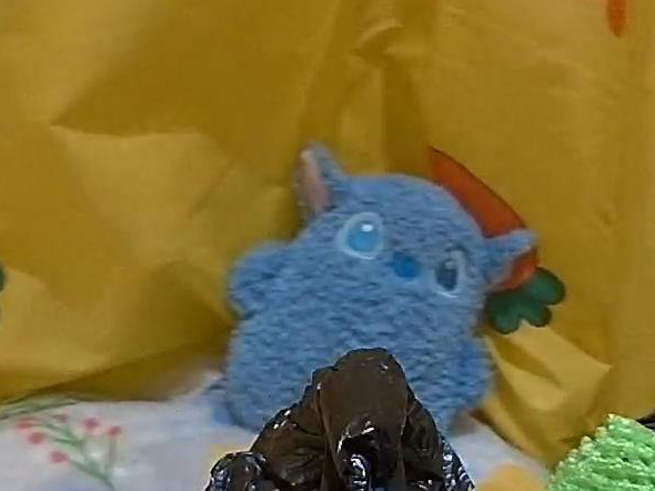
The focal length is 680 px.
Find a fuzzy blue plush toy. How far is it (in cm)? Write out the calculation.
Pixel: (391, 267)
Opposite edges: (231, 271), (484, 350)
Size in pixels = √((484 − 231)² + (350 − 271)²) = 265 px
True size ≈ 19.4 cm
Depth = focal length × true size / size in pixels = 680 × 19.4 / 265 = 49.8 cm
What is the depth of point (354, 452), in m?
0.10
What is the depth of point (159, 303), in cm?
43.8
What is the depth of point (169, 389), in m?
0.48
